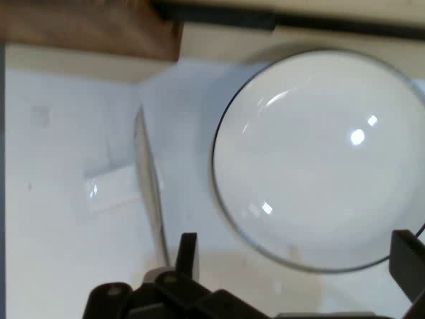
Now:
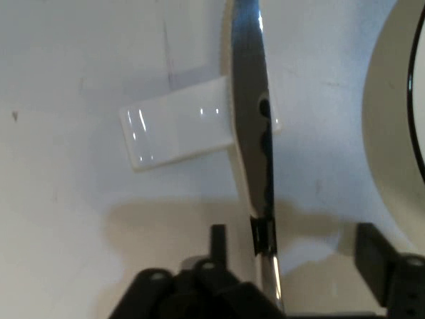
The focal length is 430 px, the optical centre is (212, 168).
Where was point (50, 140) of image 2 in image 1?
[47, 199]
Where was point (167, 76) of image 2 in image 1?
[107, 163]
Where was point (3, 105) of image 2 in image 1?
[21, 181]
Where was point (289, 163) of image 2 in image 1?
[171, 206]
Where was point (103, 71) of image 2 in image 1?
[74, 161]
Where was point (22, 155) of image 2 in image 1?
[31, 207]
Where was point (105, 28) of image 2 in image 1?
[75, 139]
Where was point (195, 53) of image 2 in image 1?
[121, 150]
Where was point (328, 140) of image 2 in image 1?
[189, 193]
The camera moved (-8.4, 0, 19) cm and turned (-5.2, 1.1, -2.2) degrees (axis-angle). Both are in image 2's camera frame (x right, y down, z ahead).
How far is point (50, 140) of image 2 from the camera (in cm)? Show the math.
Same point in image 1: (47, 199)
Lens distortion: small
Without the rotation = (47, 199) rotated by (5.2, -1.1, 2.2) degrees = (37, 153)
Parallax in x = 37 - 50 = -13 px
Pixels from centre = 37 - 212 = -175 px
Depth = (focal length * move right - pixels from centre * move ahead) / parallax = (430 * (-8.4) - (-175) * 19) / (-13) = (-3612 - (-3325)) / (-13) = -287 / (-13) = 22.1 cm
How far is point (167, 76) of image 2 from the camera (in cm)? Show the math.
Same point in image 1: (107, 163)
Lens distortion: small
Without the rotation = (107, 163) rotated by (5.2, -1.1, 2.2) degrees = (99, 119)
Parallax in x = 99 - 167 = -68 px
Pixels from centre = 99 - 212 = -113 px
Depth = (focal length * move right - pixels from centre * move ahead) / parallax = (430 * (-8.4) - (-113) * 19) / (-68) = (-3612 - (-2147)) / (-68) = -1465 / (-68) = 21.5 cm
